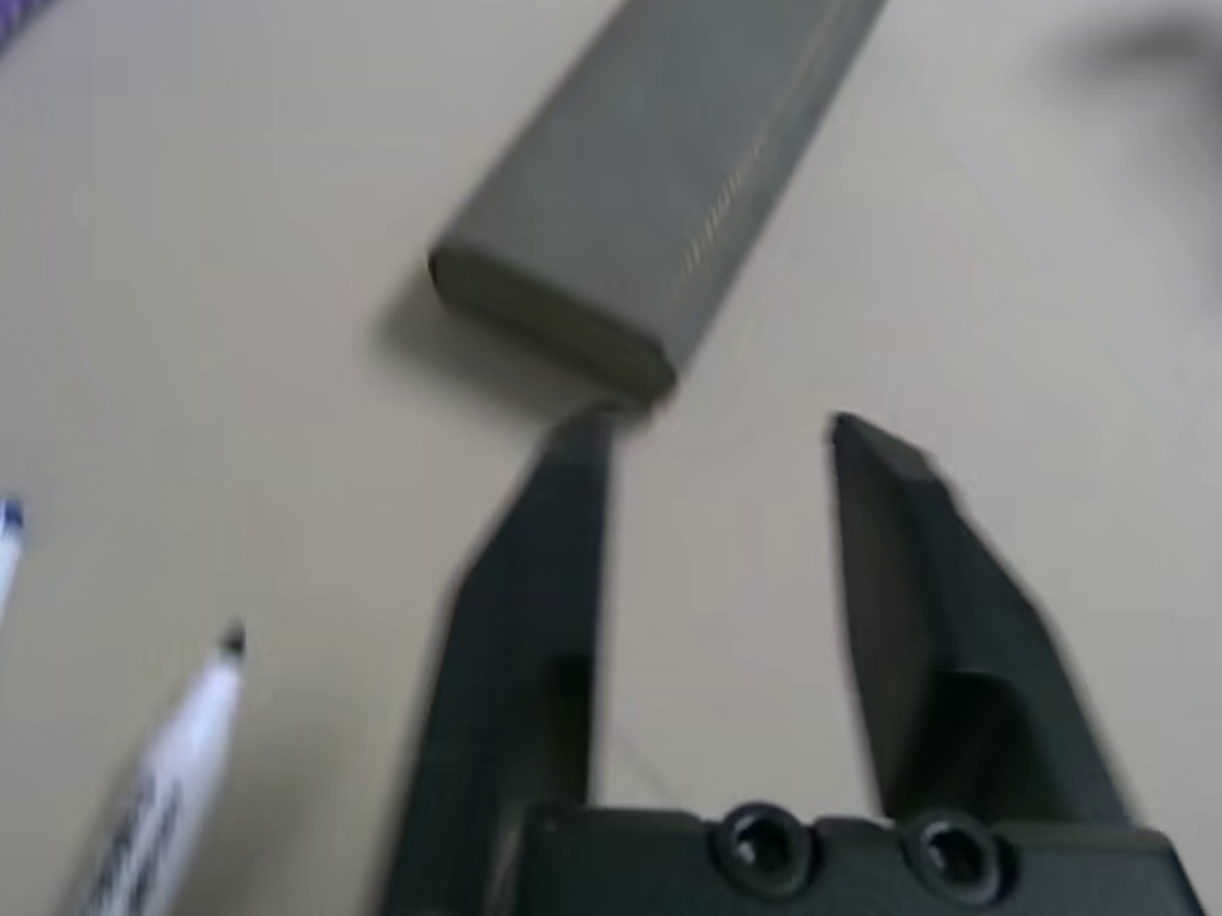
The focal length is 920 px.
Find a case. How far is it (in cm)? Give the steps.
Pixel: (668, 127)
Endpoints: (575, 65), (788, 181)
Size in pixels = sqrt((788 - 575)**2 + (181 - 65)**2) = 243 px
Real size ~ 5.7 cm
Distance from the camera = focal length * real size / size in pixels = 920 * 5.7 / 243 = 21.6 cm
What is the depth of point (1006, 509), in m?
0.21
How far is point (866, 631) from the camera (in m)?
0.10
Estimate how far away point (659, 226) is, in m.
0.19
